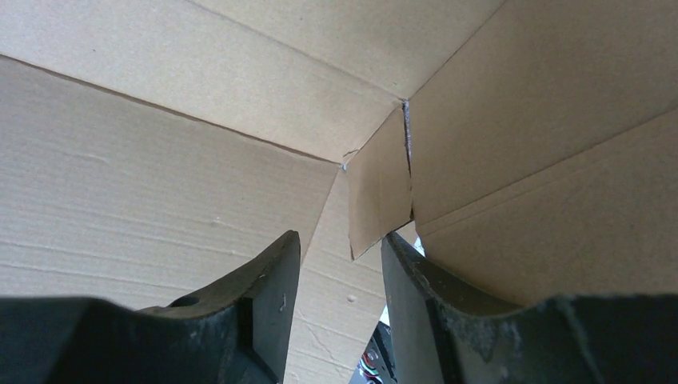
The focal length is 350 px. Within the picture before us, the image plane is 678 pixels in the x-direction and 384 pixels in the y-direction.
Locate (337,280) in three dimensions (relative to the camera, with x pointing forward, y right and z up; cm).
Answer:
(21.0, -0.3, -5.1)

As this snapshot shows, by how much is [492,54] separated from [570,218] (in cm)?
6.7

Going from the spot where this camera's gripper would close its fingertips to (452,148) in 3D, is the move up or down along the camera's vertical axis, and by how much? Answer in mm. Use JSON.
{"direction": "up", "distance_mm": 36}

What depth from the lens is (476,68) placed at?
0.423ft

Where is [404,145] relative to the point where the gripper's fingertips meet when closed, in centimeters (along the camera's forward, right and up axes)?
(1.0, 3.0, 4.2)

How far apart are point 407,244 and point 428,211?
0.022m

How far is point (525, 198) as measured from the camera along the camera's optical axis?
10.0 centimetres

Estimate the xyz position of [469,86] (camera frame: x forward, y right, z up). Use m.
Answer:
(0.131, 0.048, 0.042)

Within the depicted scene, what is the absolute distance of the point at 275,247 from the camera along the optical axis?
0.395 feet

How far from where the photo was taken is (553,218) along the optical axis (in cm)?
9.2

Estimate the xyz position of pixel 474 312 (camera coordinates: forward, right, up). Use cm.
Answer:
(6.5, 2.5, -2.2)

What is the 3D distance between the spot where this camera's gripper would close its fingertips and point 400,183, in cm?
3.7

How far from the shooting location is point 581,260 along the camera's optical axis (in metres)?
0.083

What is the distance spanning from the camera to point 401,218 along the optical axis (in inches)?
5.94

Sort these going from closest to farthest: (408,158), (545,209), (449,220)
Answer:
(545,209)
(449,220)
(408,158)

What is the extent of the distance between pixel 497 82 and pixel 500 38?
0.056 feet

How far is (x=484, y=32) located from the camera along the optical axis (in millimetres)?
125

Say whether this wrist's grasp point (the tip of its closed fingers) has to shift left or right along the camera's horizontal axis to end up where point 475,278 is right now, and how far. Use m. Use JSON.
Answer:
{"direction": "right", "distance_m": 0.043}

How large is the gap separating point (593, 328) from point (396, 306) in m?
0.080

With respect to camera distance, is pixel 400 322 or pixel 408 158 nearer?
pixel 400 322

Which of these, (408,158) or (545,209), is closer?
(545,209)

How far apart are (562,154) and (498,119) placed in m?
0.028

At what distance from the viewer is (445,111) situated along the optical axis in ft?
0.459

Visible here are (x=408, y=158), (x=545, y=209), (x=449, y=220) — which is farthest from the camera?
(x=408, y=158)

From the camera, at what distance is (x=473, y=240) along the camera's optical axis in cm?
11.4

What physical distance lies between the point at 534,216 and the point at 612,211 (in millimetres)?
19

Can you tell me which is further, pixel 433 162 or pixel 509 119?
pixel 433 162
